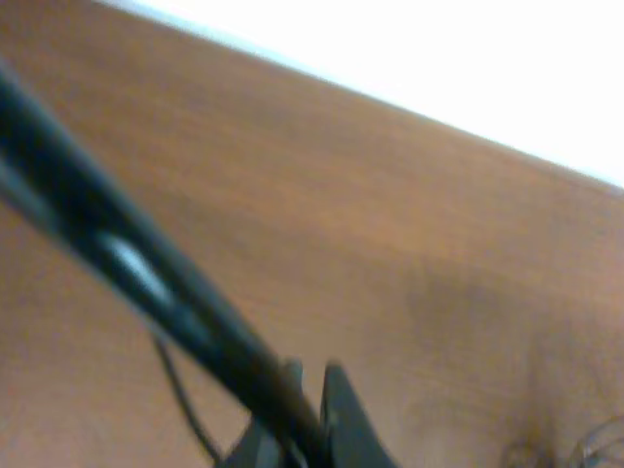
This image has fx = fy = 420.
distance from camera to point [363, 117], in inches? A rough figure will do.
Close to 15 in.
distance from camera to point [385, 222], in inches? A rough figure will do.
Close to 15 in.
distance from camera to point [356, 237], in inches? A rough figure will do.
Close to 14 in.
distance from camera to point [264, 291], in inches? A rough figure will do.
Close to 13 in.
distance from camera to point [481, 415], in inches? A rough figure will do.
Close to 14 in.
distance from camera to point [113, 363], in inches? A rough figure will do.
Close to 12 in.
